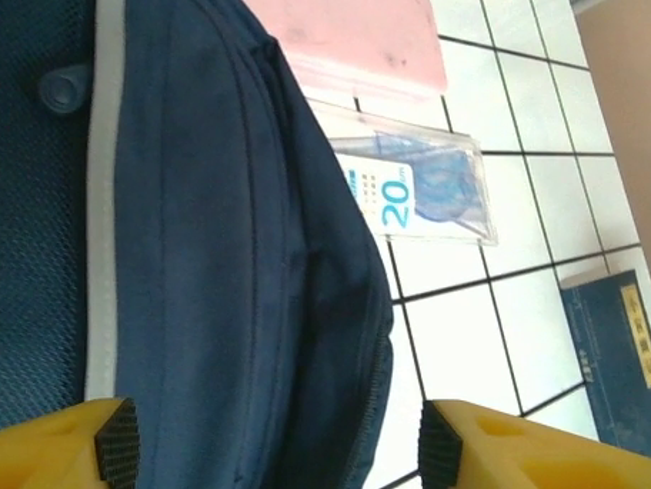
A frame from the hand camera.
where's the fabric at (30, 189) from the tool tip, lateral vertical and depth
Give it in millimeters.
Left: 72 mm; up: 7 mm; forward: 83 mm.
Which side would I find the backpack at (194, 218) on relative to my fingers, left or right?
Left.
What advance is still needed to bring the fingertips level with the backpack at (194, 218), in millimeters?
108 mm.
